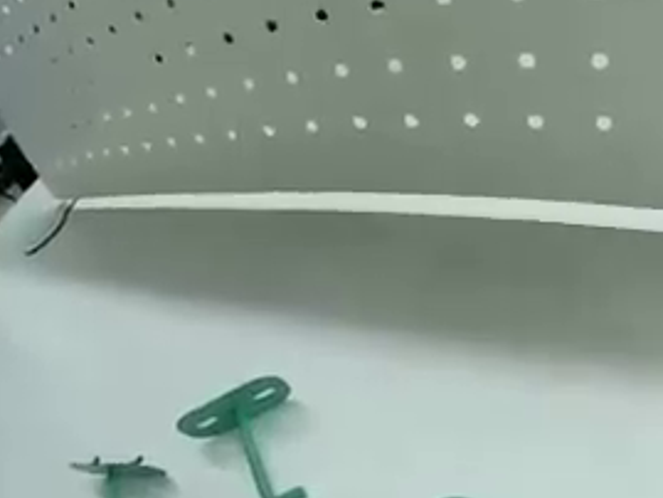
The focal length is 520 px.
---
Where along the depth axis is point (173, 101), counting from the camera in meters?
0.266

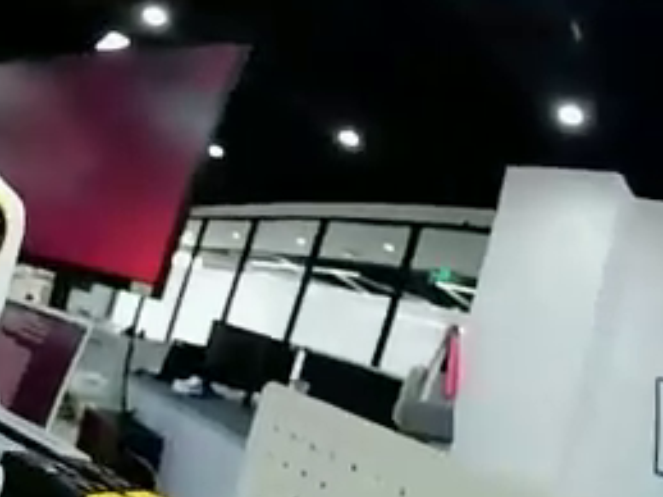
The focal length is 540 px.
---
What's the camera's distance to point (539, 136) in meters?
3.317

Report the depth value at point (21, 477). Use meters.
0.089

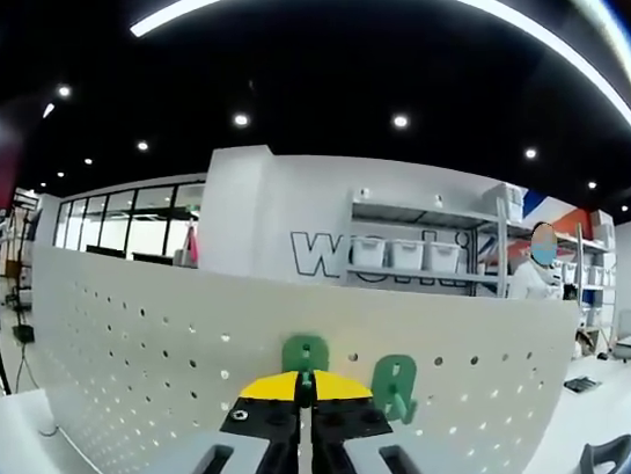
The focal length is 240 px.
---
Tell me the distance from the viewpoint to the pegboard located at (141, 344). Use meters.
0.142

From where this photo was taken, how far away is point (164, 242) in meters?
3.330

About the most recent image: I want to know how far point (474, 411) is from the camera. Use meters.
0.103

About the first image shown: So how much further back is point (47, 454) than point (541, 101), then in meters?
0.047

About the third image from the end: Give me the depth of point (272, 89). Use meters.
0.230

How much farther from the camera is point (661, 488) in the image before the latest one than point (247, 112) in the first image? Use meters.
1.779

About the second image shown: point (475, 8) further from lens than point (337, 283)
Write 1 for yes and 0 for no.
0

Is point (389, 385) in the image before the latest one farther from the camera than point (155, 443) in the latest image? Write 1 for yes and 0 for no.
1

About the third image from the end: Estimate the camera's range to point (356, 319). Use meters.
0.207

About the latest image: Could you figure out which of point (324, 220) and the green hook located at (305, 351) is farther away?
point (324, 220)

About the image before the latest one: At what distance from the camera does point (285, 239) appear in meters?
5.402

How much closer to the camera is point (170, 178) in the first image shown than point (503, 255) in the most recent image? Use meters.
1.407

